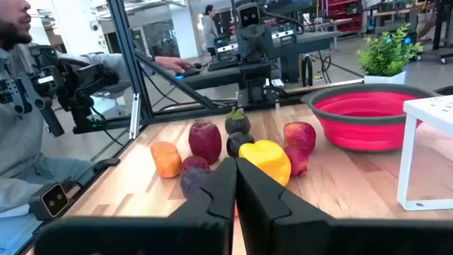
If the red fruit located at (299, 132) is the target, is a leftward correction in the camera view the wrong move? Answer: Yes.
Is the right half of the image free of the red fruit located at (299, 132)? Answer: No.
